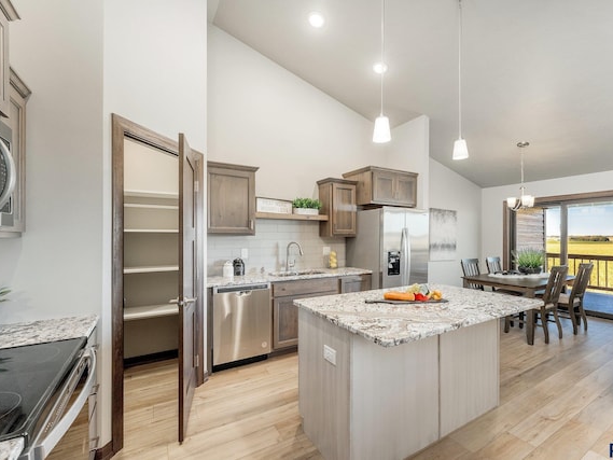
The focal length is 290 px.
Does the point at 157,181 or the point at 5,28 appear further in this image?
the point at 157,181

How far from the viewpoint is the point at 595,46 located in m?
2.73

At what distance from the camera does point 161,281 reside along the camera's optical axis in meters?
3.31

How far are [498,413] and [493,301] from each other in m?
0.92

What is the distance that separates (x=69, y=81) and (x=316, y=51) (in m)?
2.83

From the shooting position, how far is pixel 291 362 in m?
3.21

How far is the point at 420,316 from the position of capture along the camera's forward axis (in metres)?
1.71

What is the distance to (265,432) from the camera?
80.6 inches

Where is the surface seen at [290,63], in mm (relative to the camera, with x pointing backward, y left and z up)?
(-4048, 221, 2335)

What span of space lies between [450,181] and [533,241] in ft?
6.59

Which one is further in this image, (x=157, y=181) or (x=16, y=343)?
(x=157, y=181)

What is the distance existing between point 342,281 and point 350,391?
7.28 ft

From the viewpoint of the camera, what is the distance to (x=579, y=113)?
3.54 meters

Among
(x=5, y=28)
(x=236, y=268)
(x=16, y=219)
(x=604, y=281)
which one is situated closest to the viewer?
(x=5, y=28)

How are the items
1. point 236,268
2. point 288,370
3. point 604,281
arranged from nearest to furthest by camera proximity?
point 288,370, point 236,268, point 604,281

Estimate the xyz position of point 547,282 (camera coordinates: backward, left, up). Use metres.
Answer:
(-3.71, -3.15, -0.69)

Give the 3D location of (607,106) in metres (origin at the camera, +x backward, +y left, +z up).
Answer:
(-3.34, -3.55, 1.46)

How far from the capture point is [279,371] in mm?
3001

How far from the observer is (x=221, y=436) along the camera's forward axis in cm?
202

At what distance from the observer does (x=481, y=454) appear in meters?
1.80

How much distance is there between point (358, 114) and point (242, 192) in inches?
104

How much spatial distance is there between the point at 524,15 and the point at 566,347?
145 inches
